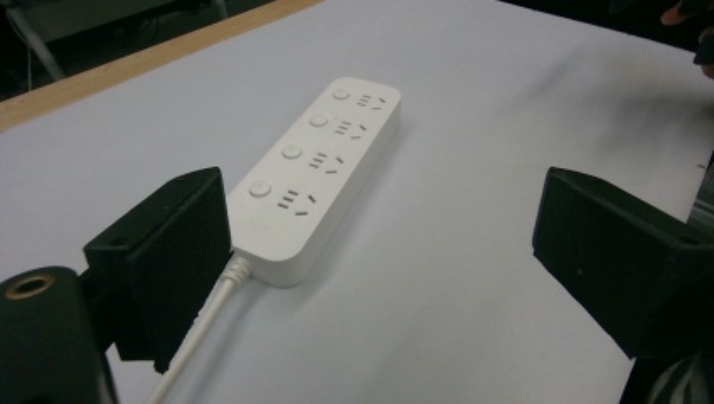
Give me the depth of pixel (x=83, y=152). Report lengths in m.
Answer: 0.330 m
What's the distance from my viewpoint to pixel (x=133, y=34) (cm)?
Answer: 179.3 cm
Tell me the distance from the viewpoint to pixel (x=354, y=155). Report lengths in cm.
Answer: 27.7 cm
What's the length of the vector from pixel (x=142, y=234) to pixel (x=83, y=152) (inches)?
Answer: 13.5 in
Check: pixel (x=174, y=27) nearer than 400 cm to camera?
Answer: yes
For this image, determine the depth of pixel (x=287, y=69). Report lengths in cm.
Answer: 42.2 cm
